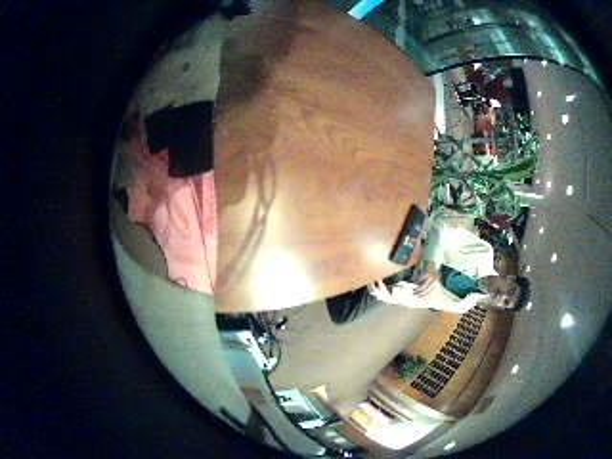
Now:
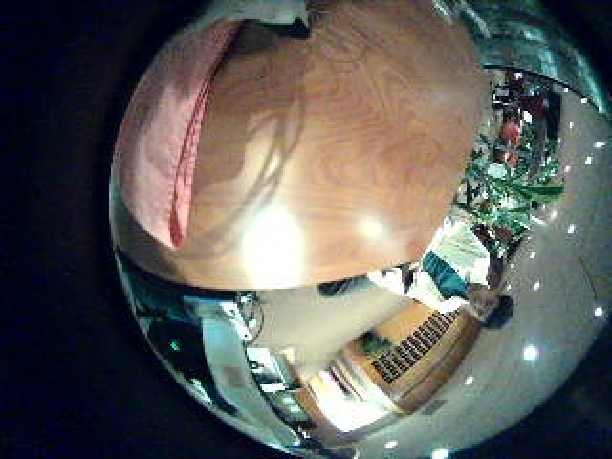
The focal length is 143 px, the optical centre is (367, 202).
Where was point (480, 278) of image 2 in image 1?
[489, 269]
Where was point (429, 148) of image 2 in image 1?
[383, 169]
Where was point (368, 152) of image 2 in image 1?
[327, 188]
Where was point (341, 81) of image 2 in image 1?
[292, 143]
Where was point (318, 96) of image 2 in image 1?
[279, 159]
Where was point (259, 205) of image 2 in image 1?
[255, 241]
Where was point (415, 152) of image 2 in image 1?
[369, 176]
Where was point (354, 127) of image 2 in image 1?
[311, 173]
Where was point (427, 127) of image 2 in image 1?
[374, 153]
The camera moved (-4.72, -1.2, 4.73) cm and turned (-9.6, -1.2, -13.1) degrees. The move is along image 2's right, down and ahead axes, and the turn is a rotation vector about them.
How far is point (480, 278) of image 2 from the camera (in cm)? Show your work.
Match in image 1: (489, 269)
Lens distortion: too large to triangulate
Depth ≈ 56.8 cm
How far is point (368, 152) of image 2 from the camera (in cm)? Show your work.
Match in image 1: (327, 188)
Lens distortion: small
With the camera's turn undone = (327, 188) rotated by (9.6, 1.2, 13.1) degrees = (336, 155)
Disparity in x = 336 - 368 = -32 px
Pixels from centre = 336 - 367 = -31 px
Depth = (focal length × move right - pixels from centre × move ahead) / disparity = (143 × (-4.72) - (-31) × 4.73) / (-32) = (-674.96 - (-146.63)) / (-32) = -528.33 / (-32) = 16.5 cm
